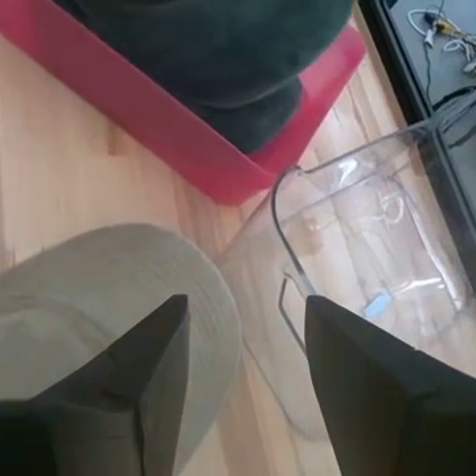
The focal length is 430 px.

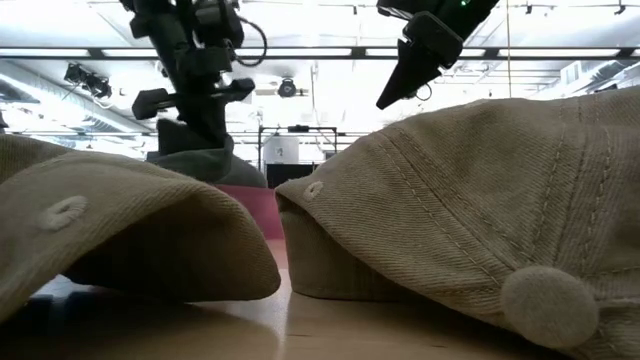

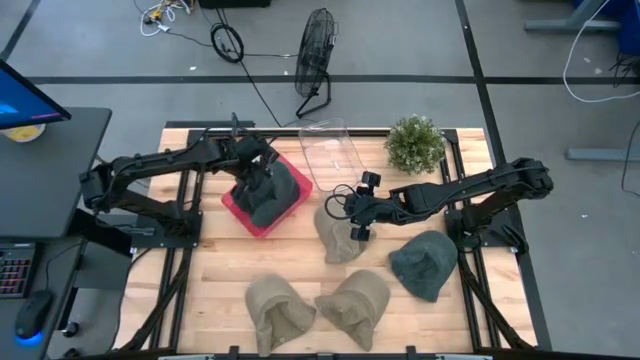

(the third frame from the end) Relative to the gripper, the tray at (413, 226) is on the right.
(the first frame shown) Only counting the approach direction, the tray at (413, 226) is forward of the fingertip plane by 28.0cm.
